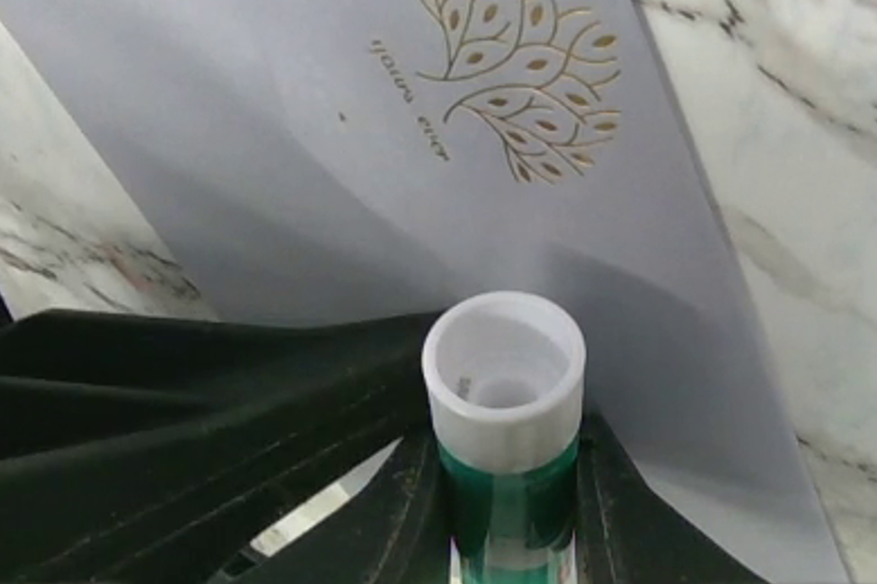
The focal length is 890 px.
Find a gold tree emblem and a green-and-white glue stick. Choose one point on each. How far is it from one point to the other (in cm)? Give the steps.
Gold tree emblem: at (533, 59), depth ≈ 10.9 cm
Green-and-white glue stick: at (501, 359), depth ≈ 11.2 cm
Difference in the image plane ≈ 3.7 cm
Depth difference = 11.2 - 10.9 = 0.3 cm
Total distance = √(difference in the image plane² + depth difference²) = √(3.7² + 0.3²) = 3.7 cm
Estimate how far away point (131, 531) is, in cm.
11.3
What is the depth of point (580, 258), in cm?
12.7
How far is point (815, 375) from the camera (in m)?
0.123
